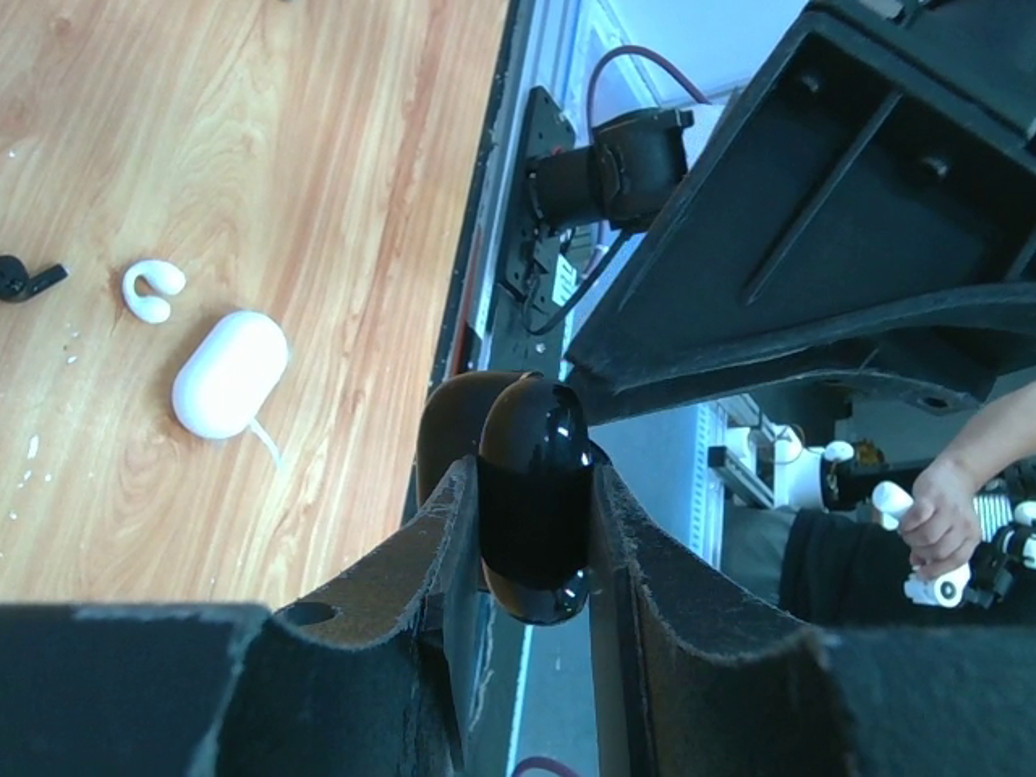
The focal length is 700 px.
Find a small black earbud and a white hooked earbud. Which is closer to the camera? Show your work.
Small black earbud: pixel (4, 275), depth: about 26.0 cm
White hooked earbud: pixel (165, 279), depth: about 31.1 cm
Depths: 26.0 < 31.1
Closer to the camera: small black earbud
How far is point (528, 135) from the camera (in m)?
0.59
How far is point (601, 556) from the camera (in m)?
0.11
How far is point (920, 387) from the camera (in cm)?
18.9
